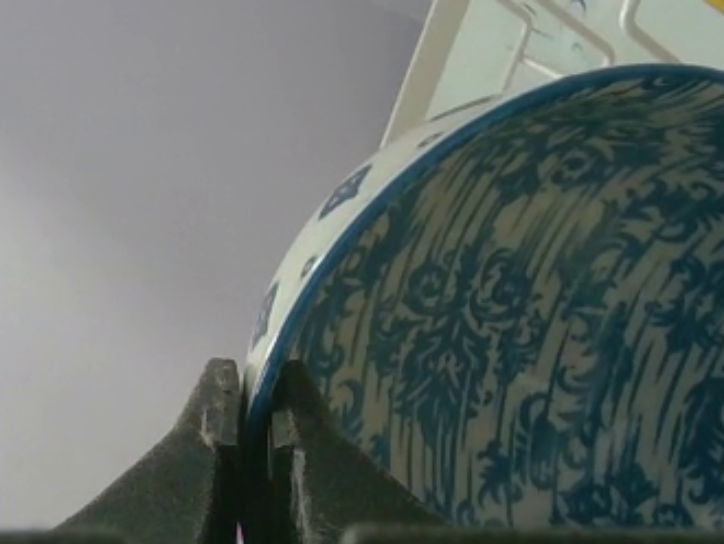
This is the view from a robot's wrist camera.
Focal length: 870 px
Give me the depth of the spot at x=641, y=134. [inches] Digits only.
6.4
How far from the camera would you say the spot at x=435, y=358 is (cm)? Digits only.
17.3
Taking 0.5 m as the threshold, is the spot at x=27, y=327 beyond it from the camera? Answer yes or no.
yes
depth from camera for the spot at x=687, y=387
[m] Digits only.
0.186
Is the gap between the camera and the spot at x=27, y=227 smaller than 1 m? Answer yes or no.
yes
